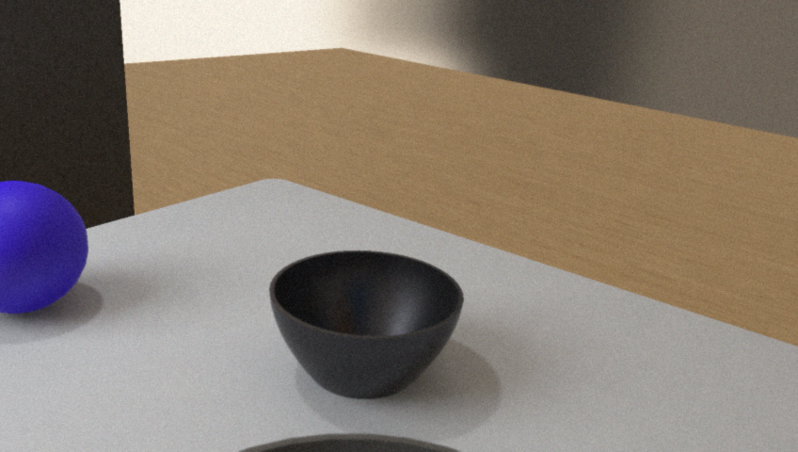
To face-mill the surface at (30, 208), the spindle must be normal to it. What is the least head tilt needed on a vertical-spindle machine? About 36°.
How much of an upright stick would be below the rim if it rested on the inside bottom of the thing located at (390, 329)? About 0.039 m.
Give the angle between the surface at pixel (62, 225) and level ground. About 62°.
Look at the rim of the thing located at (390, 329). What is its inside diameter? About 0.084 m.
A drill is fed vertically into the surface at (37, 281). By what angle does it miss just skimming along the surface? About 11°.
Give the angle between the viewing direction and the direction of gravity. About 69°.
